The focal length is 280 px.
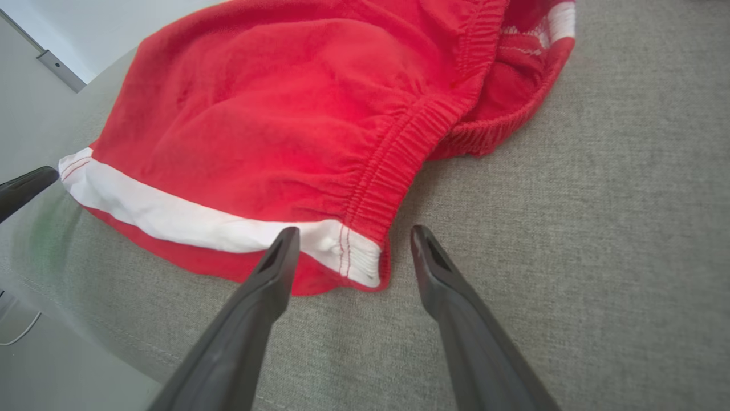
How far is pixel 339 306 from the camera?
0.125m

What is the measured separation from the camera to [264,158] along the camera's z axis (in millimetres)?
145
